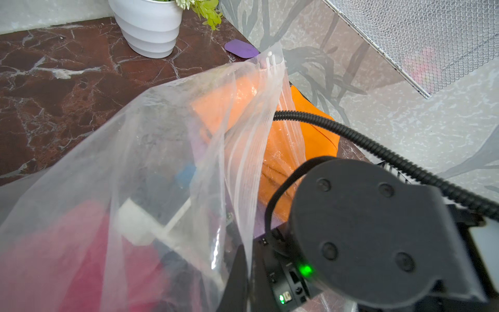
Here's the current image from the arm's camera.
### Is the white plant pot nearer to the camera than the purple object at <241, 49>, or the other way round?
That's the white plant pot.

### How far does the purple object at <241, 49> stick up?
I'd say 1.8cm.

